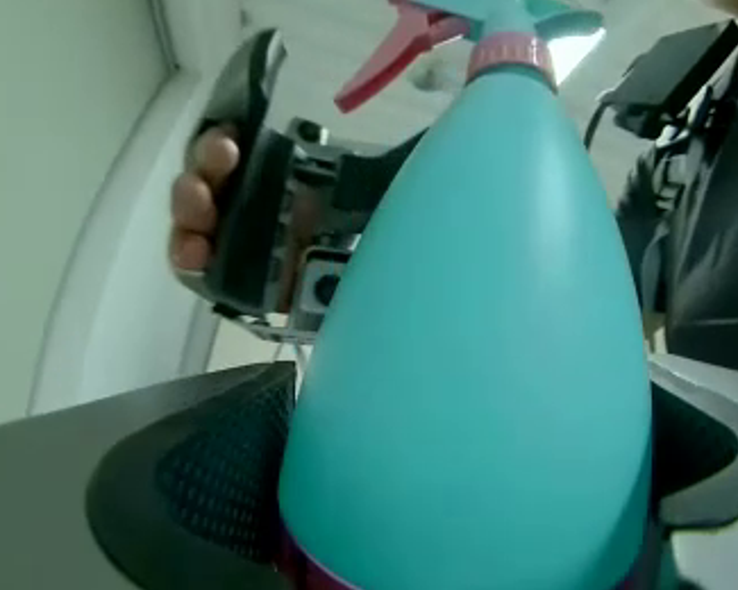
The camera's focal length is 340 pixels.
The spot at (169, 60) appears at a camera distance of 1.67 m.
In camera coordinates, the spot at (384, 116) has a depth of 2.43 m.
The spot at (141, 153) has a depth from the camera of 1.65 m.
